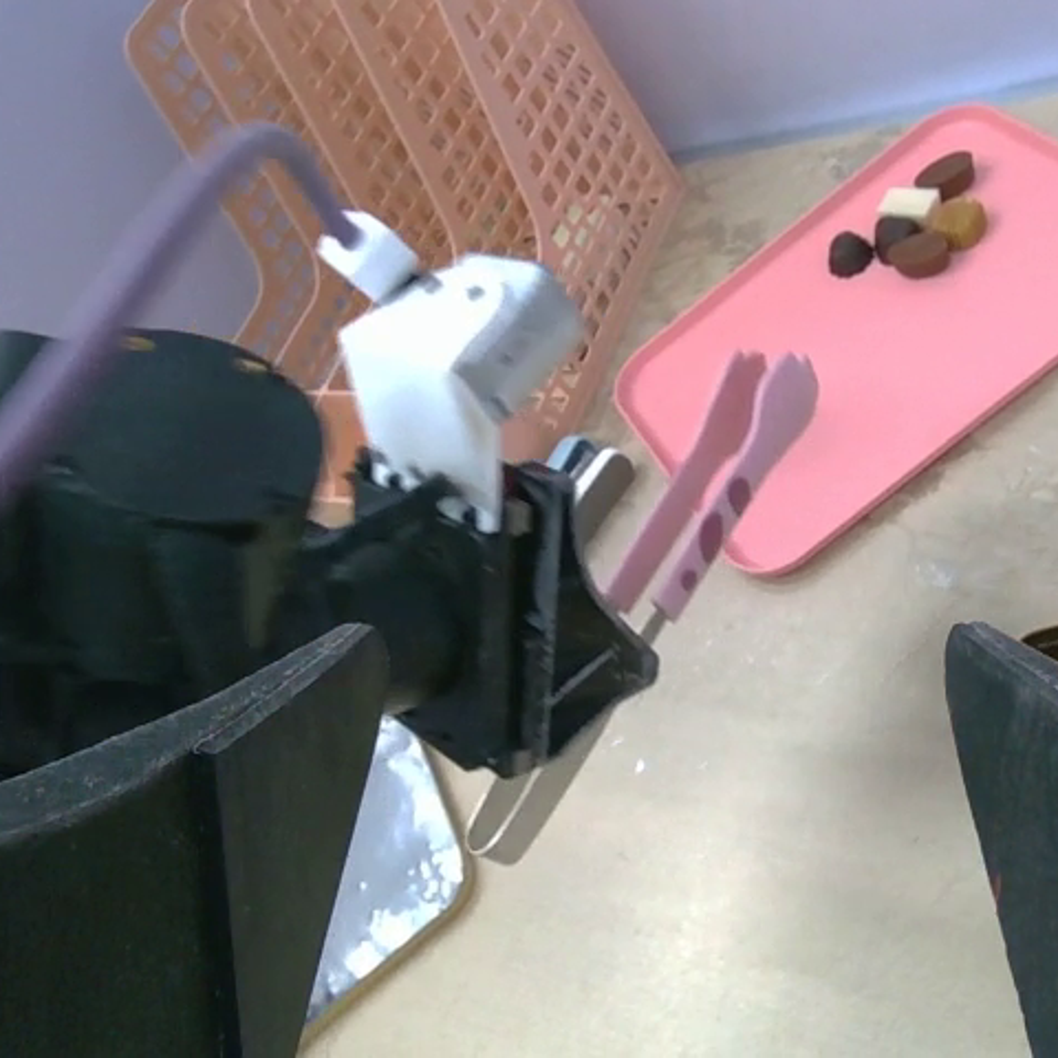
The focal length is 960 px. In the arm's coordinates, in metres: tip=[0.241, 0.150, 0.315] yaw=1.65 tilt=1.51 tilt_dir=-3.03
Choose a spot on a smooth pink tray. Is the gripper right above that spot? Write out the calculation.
Smooth pink tray: pixel (931, 347)
Spot straight below the gripper: (1042, 975)
Error right in the picture ≈ 0.010 m, after correcting for the viewing angle (in raw pixels, the point is left of the landing spot)
Error up in the picture ≈ 0.329 m
Picture right, in the arm's axes = (cos(yaw), sin(yaw)) = (cos(1.65), sin(1.65)) = (-0.079, 0.997)
Picture up, in the arm's axes = (-sin(yaw), cos(yaw)) = (-0.997, -0.079)
Move = error right × picture right + error up × picture up = 0.010 × (-0.079, 0.997) + 0.329 × (-0.997, -0.079) = (-0.329, -0.016) m
Goal = tip + move = (0.241, 0.150) + (-0.329, -0.016) = (-0.088, 0.134) m
Length of the move = √((-0.329)² + (-0.016)²) = 0.329 m
Lined up (within 0.02 m)? 0.329 ≥ 0.02, so no
